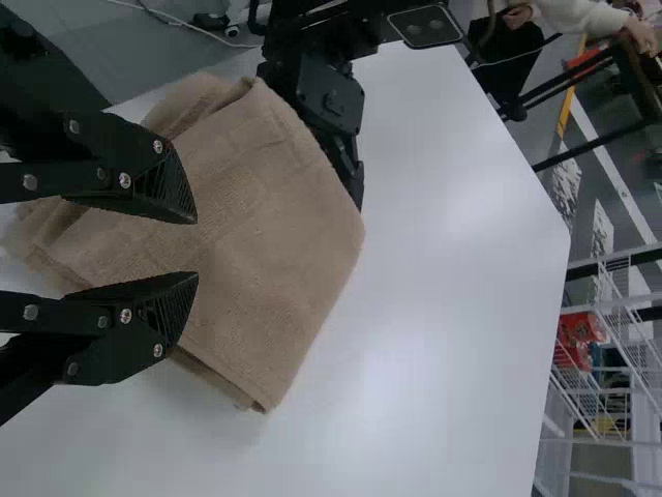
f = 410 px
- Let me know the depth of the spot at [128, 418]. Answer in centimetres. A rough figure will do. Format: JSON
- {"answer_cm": 25}
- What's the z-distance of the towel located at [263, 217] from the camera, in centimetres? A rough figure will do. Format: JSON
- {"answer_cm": 27}
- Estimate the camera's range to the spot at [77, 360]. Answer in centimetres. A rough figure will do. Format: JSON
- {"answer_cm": 12}
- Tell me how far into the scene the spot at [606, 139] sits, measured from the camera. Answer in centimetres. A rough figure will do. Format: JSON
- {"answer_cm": 168}
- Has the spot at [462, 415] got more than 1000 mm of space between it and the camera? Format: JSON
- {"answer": false}
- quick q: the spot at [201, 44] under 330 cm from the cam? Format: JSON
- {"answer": true}
